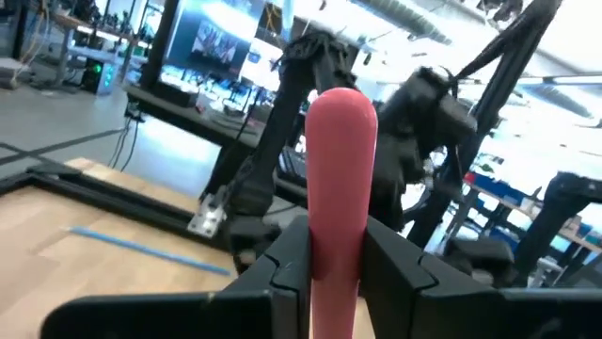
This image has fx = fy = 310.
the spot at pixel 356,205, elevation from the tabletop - 316 millimetres
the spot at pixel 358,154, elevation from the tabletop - 330 millimetres
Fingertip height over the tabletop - 299 millimetres
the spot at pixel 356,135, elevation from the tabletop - 334 millimetres
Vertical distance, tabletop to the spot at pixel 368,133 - 335 millimetres
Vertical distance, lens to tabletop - 339 millimetres
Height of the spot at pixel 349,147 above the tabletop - 330 millimetres
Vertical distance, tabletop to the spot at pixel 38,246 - 0 millimetres
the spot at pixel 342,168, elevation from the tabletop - 325 millimetres
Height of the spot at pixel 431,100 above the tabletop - 368 millimetres
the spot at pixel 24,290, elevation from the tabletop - 0 millimetres
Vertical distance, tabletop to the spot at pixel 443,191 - 266 millimetres
